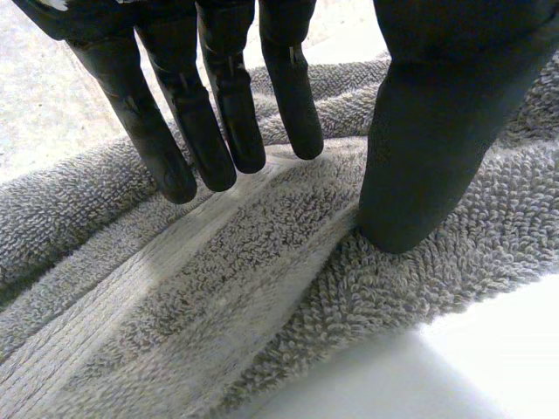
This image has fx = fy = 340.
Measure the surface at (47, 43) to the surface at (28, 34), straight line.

Looks like 0.022 m.

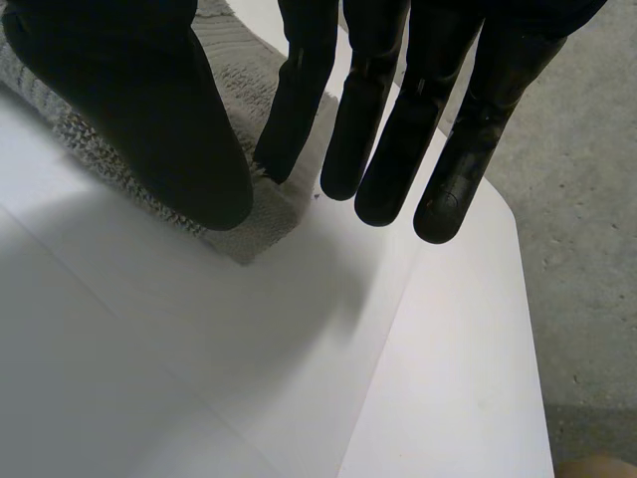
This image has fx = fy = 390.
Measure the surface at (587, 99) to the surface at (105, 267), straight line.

Looks like 0.588 m.

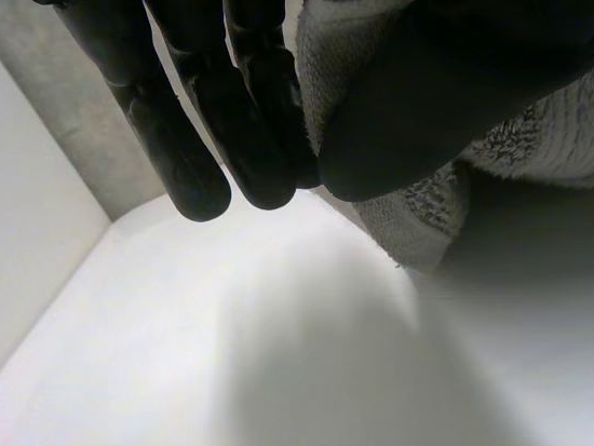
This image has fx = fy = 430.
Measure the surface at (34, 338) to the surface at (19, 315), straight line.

Looks like 0.026 m.

